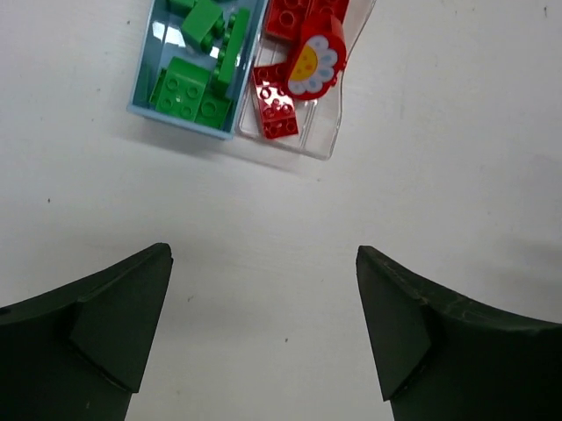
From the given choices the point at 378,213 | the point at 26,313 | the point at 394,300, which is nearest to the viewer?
the point at 26,313

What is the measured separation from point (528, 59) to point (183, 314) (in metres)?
0.457

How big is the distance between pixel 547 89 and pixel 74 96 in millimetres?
488

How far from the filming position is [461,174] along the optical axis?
1.248ft

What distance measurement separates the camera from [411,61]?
34.5cm

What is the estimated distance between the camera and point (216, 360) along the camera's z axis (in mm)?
359

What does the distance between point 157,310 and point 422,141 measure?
1.069 ft

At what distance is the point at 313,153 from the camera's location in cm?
34.1

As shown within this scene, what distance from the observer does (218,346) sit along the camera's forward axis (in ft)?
1.172

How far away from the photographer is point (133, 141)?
0.998ft

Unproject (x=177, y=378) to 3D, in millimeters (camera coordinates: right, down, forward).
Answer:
(-100, 171, 354)

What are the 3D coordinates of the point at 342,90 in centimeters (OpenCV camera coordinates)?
(6.6, -12.0, 33.5)

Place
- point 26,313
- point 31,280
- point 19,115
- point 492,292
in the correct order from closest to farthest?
point 26,313 → point 19,115 → point 31,280 → point 492,292

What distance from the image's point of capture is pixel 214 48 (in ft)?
0.979

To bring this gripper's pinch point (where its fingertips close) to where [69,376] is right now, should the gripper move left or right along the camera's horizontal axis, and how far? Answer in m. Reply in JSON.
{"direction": "left", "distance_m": 0.042}

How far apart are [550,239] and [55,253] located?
1.812 ft

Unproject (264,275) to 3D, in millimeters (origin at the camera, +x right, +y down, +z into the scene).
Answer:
(-10, 63, 353)

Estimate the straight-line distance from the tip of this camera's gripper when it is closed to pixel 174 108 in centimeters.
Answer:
17.7

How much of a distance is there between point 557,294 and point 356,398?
29.5cm

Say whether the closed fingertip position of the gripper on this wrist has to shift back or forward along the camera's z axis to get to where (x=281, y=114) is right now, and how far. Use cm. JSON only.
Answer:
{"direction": "forward", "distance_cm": 15.5}

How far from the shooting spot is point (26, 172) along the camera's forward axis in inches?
11.44

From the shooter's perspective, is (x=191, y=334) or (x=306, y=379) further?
(x=306, y=379)

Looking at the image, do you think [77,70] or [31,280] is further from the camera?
[31,280]

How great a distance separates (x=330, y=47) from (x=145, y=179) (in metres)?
0.193

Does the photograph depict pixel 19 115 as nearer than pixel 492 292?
Yes

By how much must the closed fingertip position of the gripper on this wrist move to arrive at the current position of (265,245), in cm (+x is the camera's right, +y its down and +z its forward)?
(-0.3, 1.5, 19.8)

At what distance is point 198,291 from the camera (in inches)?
13.46
